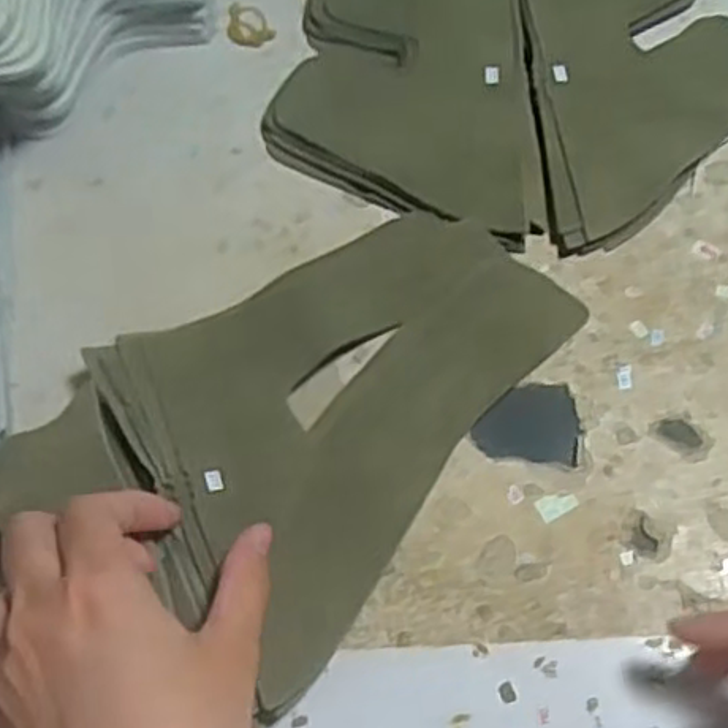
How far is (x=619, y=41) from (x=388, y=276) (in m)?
0.15

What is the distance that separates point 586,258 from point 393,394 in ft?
0.33

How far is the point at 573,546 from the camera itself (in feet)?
1.14

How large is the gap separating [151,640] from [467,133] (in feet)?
0.81

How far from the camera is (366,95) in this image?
0.44 metres

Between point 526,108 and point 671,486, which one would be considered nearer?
point 671,486

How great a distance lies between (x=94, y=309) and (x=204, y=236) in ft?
0.18

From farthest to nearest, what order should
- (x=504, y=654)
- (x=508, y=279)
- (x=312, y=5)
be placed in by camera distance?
(x=312, y=5) > (x=508, y=279) > (x=504, y=654)

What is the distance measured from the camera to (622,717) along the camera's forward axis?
12.46 inches

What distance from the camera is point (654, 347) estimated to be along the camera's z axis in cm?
38.2

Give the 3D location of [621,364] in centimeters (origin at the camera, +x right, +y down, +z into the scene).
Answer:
(10.2, 0.1, 38.0)

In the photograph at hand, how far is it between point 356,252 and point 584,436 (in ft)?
0.39

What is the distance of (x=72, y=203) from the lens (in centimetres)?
45.1

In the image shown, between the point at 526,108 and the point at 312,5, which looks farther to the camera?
the point at 312,5

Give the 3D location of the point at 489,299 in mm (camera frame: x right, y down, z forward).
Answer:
(51, -24, 390)

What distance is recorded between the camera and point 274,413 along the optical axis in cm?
38.1

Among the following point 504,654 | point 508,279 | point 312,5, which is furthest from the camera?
point 312,5

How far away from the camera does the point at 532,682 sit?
32.8cm

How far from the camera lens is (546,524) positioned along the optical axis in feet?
1.16

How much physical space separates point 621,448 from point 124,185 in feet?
0.80

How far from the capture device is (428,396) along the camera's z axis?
38.1 centimetres

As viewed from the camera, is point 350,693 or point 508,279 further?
point 508,279

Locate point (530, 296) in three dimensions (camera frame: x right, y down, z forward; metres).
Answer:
(0.068, -0.026, 0.391)
